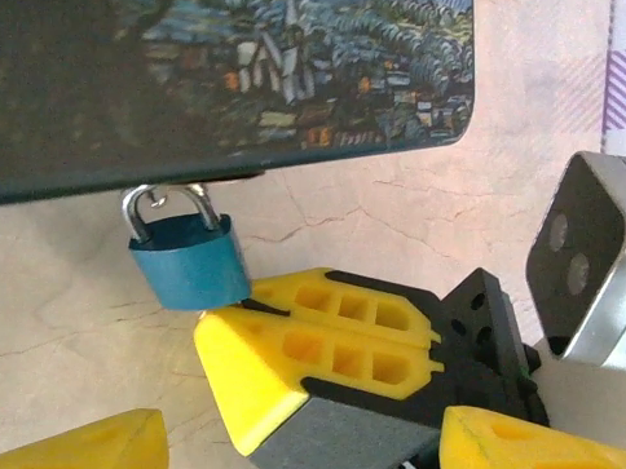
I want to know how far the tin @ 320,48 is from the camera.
I'd estimate 9.4 centimetres.
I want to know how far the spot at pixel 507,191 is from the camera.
I'd estimate 35.4 centimetres.
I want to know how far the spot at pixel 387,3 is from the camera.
I'd estimate 10.8 centimetres.
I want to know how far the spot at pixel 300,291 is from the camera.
I'd estimate 15.4 centimetres.
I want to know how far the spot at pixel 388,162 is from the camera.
I'd estimate 24.5 centimetres.
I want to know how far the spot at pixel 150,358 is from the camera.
I'd estimate 15.7 centimetres.
